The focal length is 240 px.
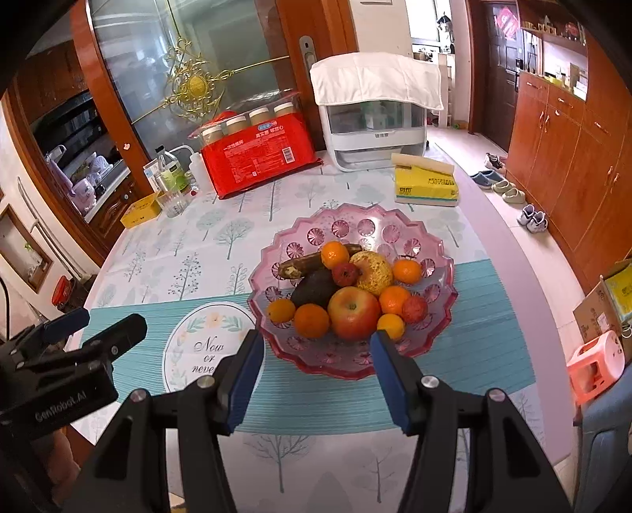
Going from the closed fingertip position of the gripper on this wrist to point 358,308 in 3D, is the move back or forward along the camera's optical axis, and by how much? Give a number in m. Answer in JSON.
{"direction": "forward", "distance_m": 0.154}

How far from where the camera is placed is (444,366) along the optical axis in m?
0.27

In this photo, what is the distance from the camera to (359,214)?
0.39 metres

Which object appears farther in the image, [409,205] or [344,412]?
[409,205]

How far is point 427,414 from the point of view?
0.207 feet

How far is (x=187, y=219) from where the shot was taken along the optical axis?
595 millimetres

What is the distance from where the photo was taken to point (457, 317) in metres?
0.30

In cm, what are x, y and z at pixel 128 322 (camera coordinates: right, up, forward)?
(-11.9, -3.2, 11.6)

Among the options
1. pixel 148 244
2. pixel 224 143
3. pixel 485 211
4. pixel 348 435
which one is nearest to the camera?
pixel 348 435

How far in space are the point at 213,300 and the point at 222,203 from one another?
1.026 ft

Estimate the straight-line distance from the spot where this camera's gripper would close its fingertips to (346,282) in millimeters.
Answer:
182

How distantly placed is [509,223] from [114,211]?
2796 millimetres

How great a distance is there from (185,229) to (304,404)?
1.725ft

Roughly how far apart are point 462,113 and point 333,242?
3.36 m

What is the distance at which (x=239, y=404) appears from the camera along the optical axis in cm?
7.8

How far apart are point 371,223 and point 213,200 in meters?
0.47

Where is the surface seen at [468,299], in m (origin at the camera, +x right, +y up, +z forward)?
(0.231, -0.043, 0.315)

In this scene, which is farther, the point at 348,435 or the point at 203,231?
the point at 203,231

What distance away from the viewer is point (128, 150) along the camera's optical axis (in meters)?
0.61

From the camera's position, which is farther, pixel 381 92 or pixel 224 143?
pixel 224 143

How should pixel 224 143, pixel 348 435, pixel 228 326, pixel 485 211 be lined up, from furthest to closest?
pixel 224 143 > pixel 485 211 > pixel 228 326 > pixel 348 435

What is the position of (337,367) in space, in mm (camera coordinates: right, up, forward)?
(22, -100, 237)

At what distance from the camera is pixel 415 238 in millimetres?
339

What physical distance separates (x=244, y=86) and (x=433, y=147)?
0.60 m

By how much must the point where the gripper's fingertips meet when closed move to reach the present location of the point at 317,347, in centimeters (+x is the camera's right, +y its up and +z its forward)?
(0.0, -5.6, 15.8)

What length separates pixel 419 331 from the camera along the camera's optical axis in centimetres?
26.1

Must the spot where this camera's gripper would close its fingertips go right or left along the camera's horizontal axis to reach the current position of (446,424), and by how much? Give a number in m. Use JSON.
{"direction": "right", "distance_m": 0.038}
